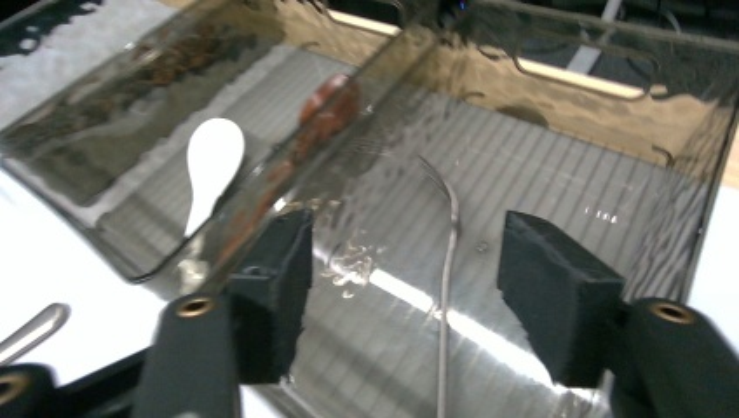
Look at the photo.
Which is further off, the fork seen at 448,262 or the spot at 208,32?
the spot at 208,32
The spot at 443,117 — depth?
28.4cm
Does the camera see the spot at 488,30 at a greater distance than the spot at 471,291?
yes
